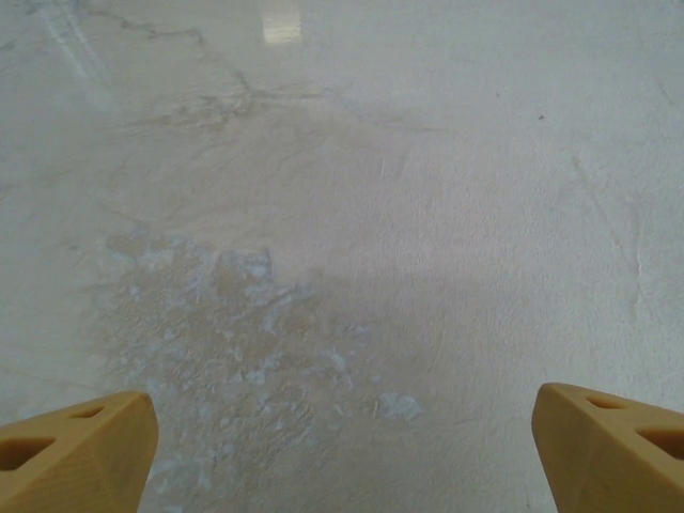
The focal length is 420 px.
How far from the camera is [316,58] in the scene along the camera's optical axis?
23.6cm

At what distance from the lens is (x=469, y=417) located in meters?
0.14

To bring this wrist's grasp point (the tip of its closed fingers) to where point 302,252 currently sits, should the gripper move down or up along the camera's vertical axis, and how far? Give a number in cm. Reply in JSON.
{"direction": "up", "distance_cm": 3.5}

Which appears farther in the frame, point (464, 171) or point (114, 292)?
point (464, 171)

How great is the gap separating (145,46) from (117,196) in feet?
0.36

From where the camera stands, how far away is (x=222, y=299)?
0.550ft

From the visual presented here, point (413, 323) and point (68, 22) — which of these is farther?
point (68, 22)

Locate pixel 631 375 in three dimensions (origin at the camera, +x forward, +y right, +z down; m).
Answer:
(0.151, 0.107, 0.045)

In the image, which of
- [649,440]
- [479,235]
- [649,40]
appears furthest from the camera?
[649,40]

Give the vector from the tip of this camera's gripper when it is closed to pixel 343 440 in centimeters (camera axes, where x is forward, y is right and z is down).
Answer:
(4.8, 0.1, 3.0)

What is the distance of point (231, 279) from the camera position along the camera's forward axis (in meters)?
0.17

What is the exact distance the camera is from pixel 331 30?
0.25 metres

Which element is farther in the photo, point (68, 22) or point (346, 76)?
point (68, 22)

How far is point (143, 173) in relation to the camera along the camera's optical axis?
0.20 m

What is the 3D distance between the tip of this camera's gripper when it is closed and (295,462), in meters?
0.06

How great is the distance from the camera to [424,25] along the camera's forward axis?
0.25 metres

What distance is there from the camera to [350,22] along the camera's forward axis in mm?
251

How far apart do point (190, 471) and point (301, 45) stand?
22.2cm

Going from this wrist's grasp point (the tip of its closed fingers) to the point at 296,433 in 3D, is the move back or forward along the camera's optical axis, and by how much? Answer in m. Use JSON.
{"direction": "forward", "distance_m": 0.050}

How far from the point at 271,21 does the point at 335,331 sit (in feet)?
0.65

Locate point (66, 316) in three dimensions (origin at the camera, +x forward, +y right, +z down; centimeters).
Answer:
(16.5, -10.9, 2.5)

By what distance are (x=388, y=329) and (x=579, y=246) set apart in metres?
0.09

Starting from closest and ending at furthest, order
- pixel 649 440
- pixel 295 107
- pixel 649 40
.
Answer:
pixel 649 440 → pixel 295 107 → pixel 649 40

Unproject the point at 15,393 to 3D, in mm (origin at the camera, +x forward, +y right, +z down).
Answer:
(151, -118, 51)

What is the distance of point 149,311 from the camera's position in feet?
0.54

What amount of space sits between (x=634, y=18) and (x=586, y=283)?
0.19 metres
